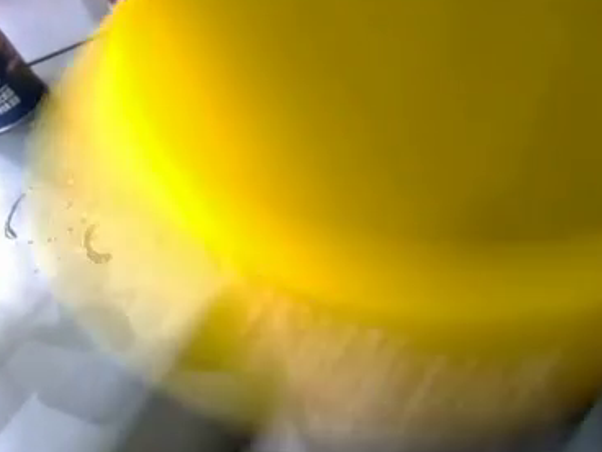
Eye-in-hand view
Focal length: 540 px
(1) How far from the camera would you say pixel [44, 262] is?
Options: 0.321 m | 0.159 m
Solution: 0.321 m
(2) does pixel [69, 344] sit further than 0.1 m away from the lens
Options: Yes | No
Solution: Yes
(3) What is the distance between pixel [44, 262] and pixel [59, 130], measured point to point?
Options: 0.110 m | 0.073 m
Solution: 0.110 m
(4) What distance is pixel [38, 362] from the camera at?
Options: 0.509 m | 0.915 m | 1.645 m | 0.283 m
Solution: 0.283 m
(5) Tell me by how much pixel [59, 130] is farther from the camera than pixel [20, 351].
Options: 0.024 m | 0.038 m | 0.099 m | 0.061 m
Solution: 0.099 m
(6) Tell me the distance from the viewpoint to pixel [41, 246].
Options: 0.160 m | 0.329 m
Solution: 0.329 m
(7) what is distance between pixel [38, 362] and pixel [20, 351]
Options: 0.024 m | 0.014 m
Solution: 0.014 m
(8) In this picture, how far from the camera is pixel [20, 271]?
Options: 0.210 m | 0.322 m
Solution: 0.322 m
